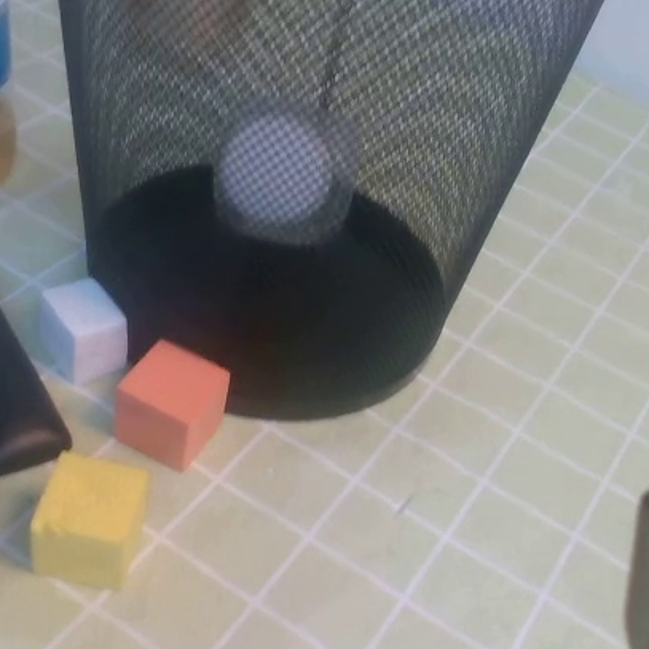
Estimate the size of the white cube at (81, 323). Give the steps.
Real span ≈ 4.5 cm
Endpoints: (67, 284), (101, 375)
Span in the image = √((101 − 67)² + (375 − 284)²) = 97 px
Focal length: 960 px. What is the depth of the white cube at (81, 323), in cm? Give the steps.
Depth = focal length × real span ÷ span in the image = 960 × 4.5 ÷ 97 = 44.5 cm
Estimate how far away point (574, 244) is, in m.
0.614
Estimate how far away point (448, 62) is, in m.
0.344
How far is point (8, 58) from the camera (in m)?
0.490
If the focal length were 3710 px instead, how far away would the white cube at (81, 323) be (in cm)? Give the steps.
Depth = focal length × real span ÷ span in the image = 3710 × 4.5 ÷ 97 = 172.1 cm
